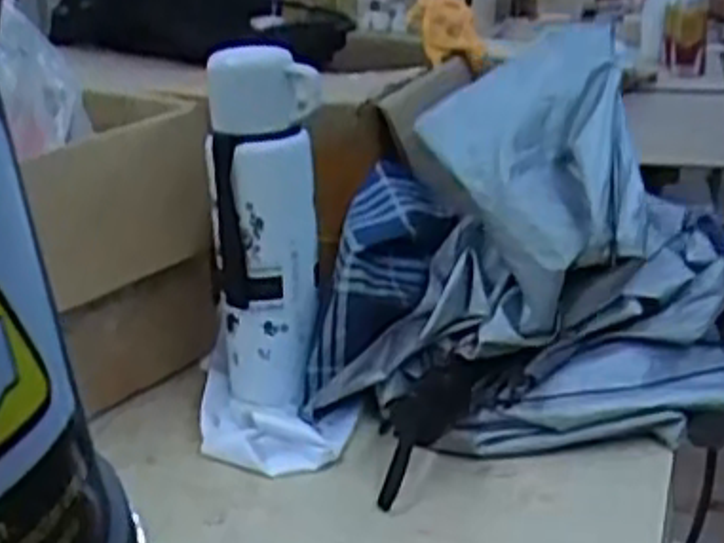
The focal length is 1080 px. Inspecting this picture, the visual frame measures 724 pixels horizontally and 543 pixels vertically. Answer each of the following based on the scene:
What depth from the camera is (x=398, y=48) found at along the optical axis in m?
0.992

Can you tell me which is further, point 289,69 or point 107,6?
point 107,6

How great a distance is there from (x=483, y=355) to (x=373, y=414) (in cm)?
9.4

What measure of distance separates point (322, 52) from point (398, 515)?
0.548 meters

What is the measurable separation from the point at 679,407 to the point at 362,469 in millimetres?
225

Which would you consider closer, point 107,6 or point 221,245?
point 221,245

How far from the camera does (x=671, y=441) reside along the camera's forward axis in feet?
2.402

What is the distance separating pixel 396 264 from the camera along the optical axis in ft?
2.510

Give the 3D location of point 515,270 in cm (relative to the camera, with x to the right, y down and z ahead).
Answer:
(10.7, -0.1, 74.4)

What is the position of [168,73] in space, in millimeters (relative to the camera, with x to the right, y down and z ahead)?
(-173, -177, 966)

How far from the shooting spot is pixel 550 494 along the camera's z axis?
67.4 cm

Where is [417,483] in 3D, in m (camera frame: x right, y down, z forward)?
(0.036, 0.137, 0.694)

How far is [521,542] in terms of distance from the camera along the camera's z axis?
63.3 cm

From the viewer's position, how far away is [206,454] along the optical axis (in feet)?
2.419

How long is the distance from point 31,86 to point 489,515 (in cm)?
42.0

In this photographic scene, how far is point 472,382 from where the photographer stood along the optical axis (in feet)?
2.364

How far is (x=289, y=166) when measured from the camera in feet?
2.463

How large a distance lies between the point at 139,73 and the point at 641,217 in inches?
18.48

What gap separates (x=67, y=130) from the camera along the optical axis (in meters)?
0.748

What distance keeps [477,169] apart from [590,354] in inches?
5.95

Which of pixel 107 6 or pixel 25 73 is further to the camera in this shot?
pixel 107 6
